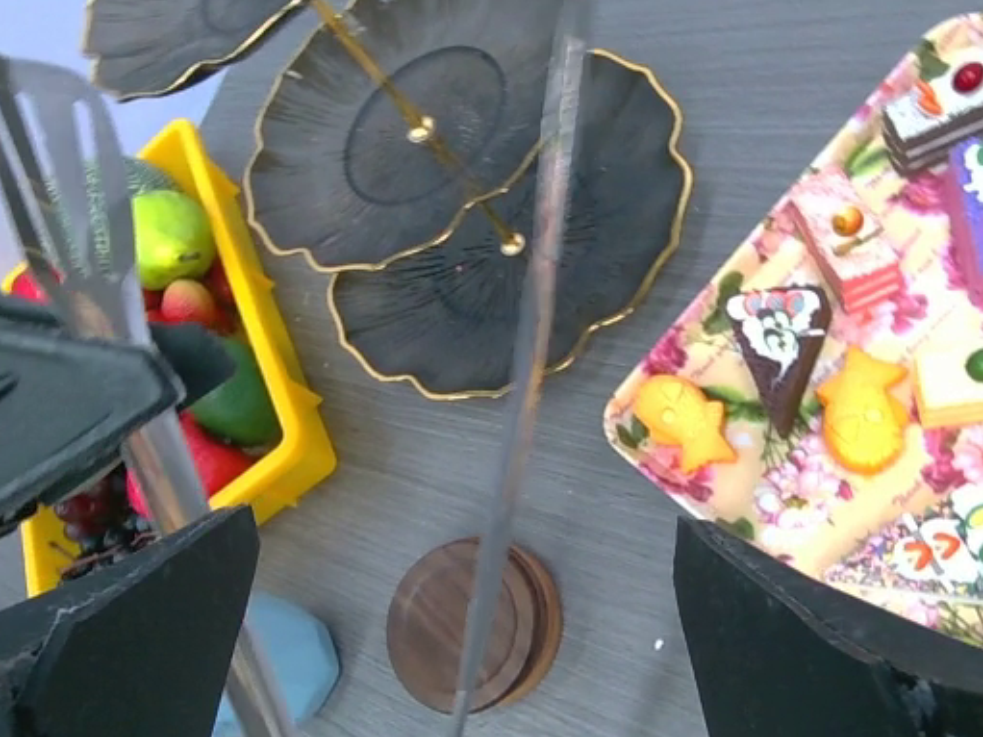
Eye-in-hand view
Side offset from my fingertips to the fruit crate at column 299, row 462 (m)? I need to move sideways to line up with the fruit crate at column 299, row 462, and the move is 0.108 m left.
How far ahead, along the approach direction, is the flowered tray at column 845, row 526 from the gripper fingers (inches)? Along the tool axis, the flowered tray at column 845, row 526 sits beyond the tool tip by 4.5 in.
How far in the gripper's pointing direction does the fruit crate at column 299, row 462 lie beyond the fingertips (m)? Ignoring sideways offset, the fruit crate at column 299, row 462 is ahead of the fingertips along the tool axis by 0.212 m.
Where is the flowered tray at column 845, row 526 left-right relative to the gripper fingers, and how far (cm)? Laterally, the flowered tray at column 845, row 526 lies away from the gripper tips by 17.5 cm right.
